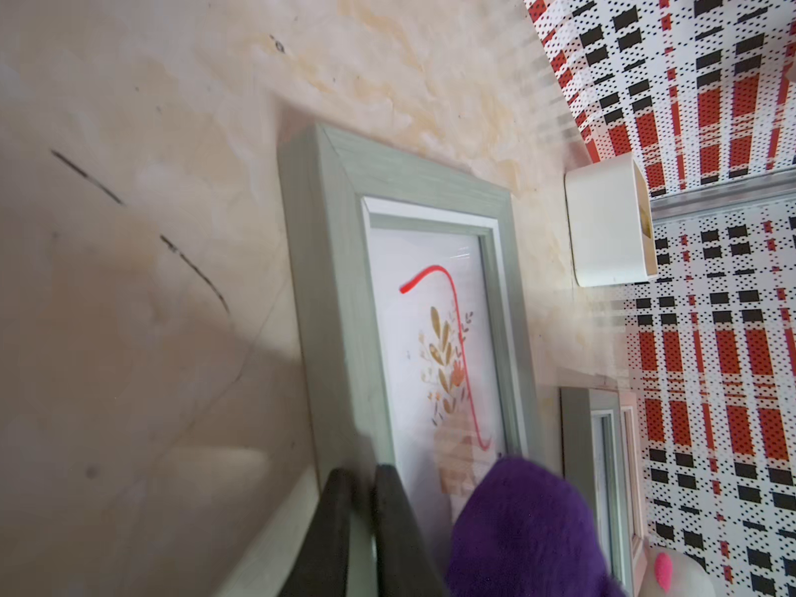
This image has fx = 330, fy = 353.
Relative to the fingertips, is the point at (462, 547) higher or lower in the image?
lower

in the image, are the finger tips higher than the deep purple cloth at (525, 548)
yes

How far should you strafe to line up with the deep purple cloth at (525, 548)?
52 mm to the right

